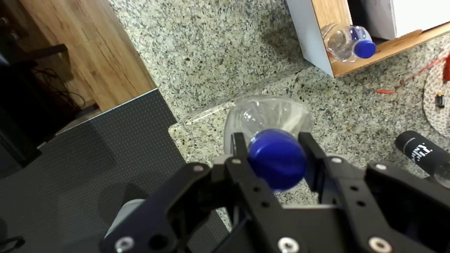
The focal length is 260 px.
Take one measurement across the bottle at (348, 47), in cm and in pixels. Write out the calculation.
Actual size ≈ 8.0 cm
Endpoints: (348, 25), (348, 62)
Size in the image = 62 − 25 = 37 px
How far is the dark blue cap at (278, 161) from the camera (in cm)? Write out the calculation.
Actual size ≈ 3.6 cm
Endpoints: (259, 132), (295, 185)
Size in the image = √((295 − 259)² + (185 − 132)²) = 64 px
Distance from the camera = focal length × actual size / size in the image = 260 × 3.6 / 64 = 14.6 cm
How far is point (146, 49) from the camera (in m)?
0.776
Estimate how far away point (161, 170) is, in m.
1.932
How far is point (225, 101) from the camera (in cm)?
77.1
